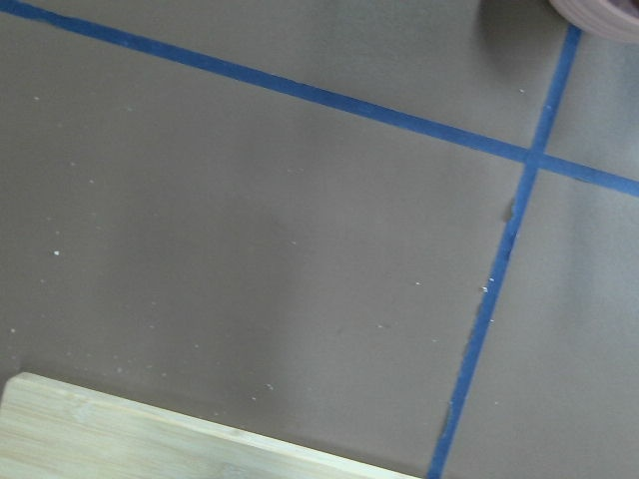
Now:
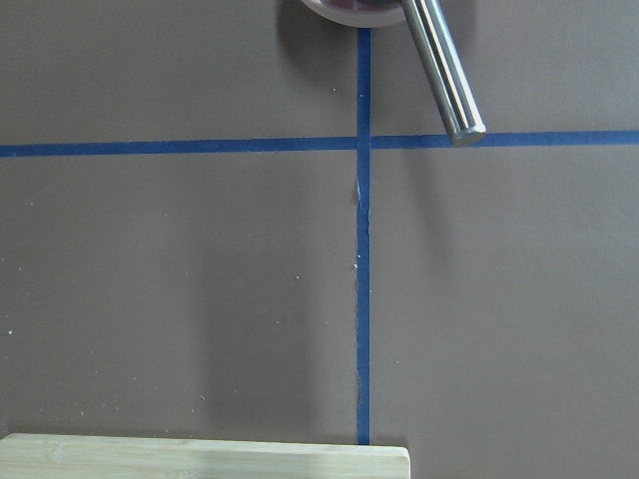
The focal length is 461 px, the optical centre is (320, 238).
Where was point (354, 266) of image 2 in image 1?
[483, 289]
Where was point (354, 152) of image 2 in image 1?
[521, 165]
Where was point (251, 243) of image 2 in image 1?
[376, 232]
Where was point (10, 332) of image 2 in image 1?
[56, 253]
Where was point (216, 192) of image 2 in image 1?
[354, 162]
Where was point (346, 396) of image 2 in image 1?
[432, 426]
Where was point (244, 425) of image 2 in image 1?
[308, 429]
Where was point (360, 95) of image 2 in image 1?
[547, 106]
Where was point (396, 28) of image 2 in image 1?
[609, 45]
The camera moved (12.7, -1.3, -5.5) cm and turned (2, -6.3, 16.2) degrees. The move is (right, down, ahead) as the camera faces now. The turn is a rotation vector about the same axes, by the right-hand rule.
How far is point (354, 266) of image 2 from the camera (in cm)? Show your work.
In image 1: (483, 289)
Lens distortion: small
Corrected for the turn = (483, 289) rotated by (-2, 6.3, -16.2) degrees = (553, 251)
Disparity in x = 553 - 354 = 199 px
Pixels from centre = 553 - 320 = 233 px
Depth = (focal length * move right - pixels from centre * move ahead) / disparity = (461 * 12.7 - 233 * (-5.5)) / 199 = (5854.7 - (-1281.5)) / 199 = 7136.2 / 199 = 35.9 cm
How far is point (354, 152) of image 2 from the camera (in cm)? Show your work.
In image 1: (521, 165)
Lens distortion: small
Corrected for the turn = (521, 165) rotated by (-2, 6.3, -16.2) degrees = (554, 115)
Disparity in x = 554 - 354 = 200 px
Pixels from centre = 554 - 320 = 234 px
Depth = (focal length * move right - pixels from centre * move ahead) / disparity = (461 * 12.7 - 234 * (-5.5)) / 200 = (5854.7 - (-1287)) / 200 = 7141.7 / 200 = 35.7 cm
